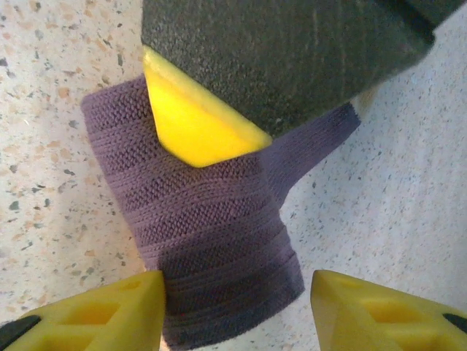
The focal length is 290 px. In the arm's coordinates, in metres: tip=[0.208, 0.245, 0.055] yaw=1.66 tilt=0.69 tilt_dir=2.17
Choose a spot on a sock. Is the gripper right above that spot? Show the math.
Sock: pixel (206, 226)
Going straight down, the gripper lands at: (238, 284)
Gap right in the image ≈ -0.010 m
Gap up in the image ≈ 0.021 m
Image right, in the arm's axes = (cos(yaw), sin(yaw)) = (cos(1.66), sin(1.66)) = (-0.089, 0.996)
Image up, in the arm's axes = (-sin(yaw), cos(yaw)) = (-0.996, -0.089)
Move = gap right × image right + gap up × image up = -0.010 × (-0.089, 0.996) + 0.021 × (-0.996, -0.089) = (-0.020, -0.012) m
Goal = tip + move = (0.208, 0.245) + (-0.020, -0.012) = (0.188, 0.233) m
Length of the move = √((-0.020)² + (-0.012)²) = 0.023 m
Lined up (within 0.02 m)? 0.023 ≥ 0.02, so no
